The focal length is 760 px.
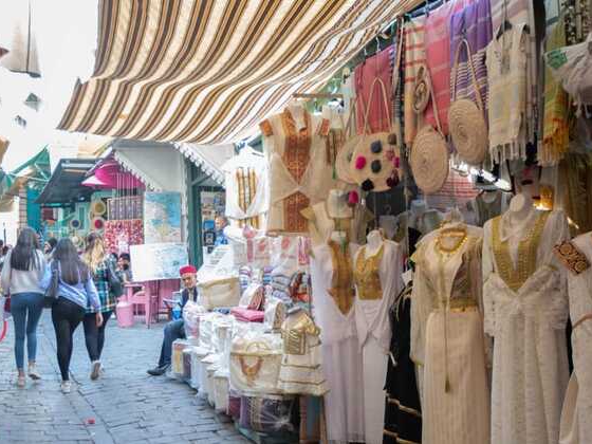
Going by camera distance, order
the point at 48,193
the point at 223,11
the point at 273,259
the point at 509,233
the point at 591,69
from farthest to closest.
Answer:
the point at 48,193 → the point at 273,259 → the point at 223,11 → the point at 509,233 → the point at 591,69

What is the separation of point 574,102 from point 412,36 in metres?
1.51

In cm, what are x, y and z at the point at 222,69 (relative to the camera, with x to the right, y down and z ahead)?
(-56, -116, 571)

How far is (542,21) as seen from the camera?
339cm

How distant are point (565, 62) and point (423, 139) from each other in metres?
1.39

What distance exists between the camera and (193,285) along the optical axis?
8979 mm

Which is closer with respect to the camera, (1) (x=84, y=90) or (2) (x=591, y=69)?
(2) (x=591, y=69)

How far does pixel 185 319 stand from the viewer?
854 centimetres

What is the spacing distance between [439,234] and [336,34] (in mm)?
1540

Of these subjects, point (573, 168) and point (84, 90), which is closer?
point (573, 168)

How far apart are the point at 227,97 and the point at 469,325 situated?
3757 millimetres

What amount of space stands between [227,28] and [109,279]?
16.4 feet

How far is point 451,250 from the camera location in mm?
3900

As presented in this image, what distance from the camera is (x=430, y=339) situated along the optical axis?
3.91 metres

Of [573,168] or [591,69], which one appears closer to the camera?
[591,69]

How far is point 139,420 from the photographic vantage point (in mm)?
6893

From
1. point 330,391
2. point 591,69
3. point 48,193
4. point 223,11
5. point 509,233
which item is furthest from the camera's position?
point 48,193

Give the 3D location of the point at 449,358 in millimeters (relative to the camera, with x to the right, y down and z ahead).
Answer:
(770, 686, 3800)

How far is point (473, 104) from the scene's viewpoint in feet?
11.8

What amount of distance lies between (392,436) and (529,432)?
130 centimetres

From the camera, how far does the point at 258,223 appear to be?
7.64 m

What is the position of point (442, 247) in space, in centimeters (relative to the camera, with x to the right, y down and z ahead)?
(76, 13, 395)

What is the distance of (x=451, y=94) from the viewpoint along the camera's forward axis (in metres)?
3.86
